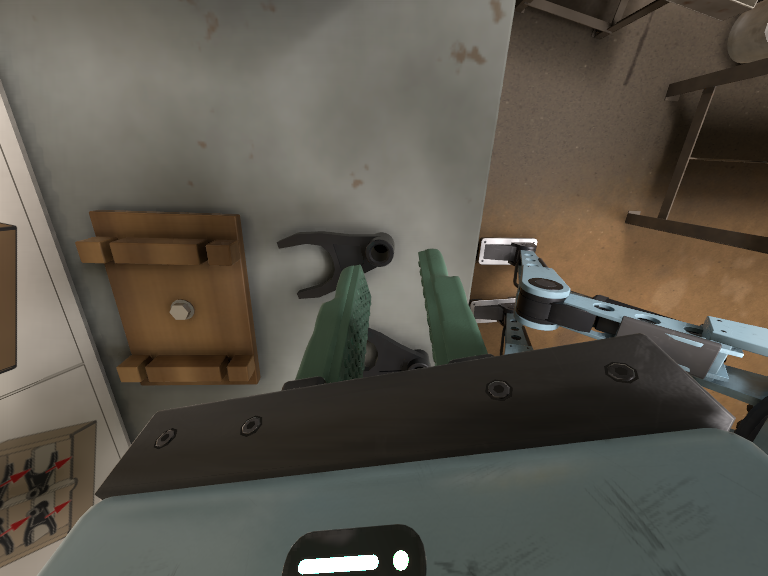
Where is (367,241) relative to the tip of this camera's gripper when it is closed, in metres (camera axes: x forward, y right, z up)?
(0.031, -0.015, 0.021)

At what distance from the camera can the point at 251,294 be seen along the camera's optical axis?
0.20 metres

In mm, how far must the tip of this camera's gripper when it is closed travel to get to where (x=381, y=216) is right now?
55

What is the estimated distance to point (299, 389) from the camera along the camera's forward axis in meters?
0.07

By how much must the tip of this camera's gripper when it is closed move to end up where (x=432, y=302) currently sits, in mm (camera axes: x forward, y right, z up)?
(-45, 12, -11)

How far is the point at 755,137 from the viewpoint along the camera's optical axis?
3.237 feet

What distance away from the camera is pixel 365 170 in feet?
0.59

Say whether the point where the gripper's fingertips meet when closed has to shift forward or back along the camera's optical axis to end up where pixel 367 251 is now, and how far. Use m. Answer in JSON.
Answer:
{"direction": "forward", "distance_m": 0.027}

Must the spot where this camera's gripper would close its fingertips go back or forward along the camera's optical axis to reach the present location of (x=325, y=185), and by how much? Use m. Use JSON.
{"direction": "forward", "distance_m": 0.030}

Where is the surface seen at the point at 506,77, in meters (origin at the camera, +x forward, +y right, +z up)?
(0.880, 0.351, 0.603)

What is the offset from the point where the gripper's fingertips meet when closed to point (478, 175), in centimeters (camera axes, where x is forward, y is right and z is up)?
(3.4, 5.2, 6.2)

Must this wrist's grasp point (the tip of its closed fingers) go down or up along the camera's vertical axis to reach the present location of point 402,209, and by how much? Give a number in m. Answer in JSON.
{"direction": "up", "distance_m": 0.042}

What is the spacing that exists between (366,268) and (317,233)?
0.04m

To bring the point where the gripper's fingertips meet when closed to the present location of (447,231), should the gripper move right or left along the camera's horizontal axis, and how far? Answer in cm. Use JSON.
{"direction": "right", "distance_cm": 3.6}

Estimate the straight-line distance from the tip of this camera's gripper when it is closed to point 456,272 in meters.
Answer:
0.07

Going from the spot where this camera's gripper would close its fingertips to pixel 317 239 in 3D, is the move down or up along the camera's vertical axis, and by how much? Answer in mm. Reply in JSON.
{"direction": "up", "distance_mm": 23}

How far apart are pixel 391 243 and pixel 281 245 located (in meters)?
0.07

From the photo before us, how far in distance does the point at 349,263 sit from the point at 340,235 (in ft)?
0.06

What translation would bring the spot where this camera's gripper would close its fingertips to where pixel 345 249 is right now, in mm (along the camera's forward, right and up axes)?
(35, -28, 17)

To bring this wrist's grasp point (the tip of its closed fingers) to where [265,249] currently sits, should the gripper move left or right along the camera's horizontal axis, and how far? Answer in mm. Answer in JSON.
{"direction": "left", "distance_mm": 80}
